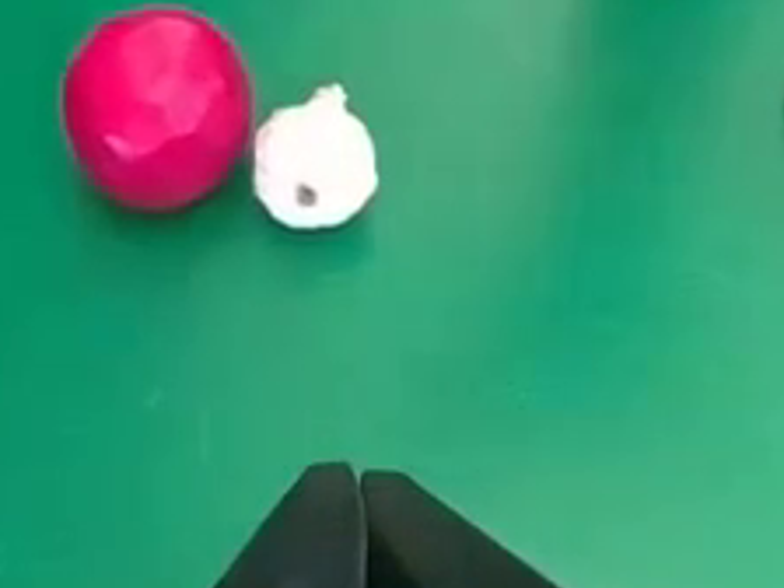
[request] How wide is the garlic bulb seen at column 313, row 141, so I know how far to open the claw in millimeters? A rough figure will do.
[reply] 43
[request] What's the camera's distance to the garlic bulb seen at column 313, row 141 in millimeters? A rough figure will do.
[reply] 385
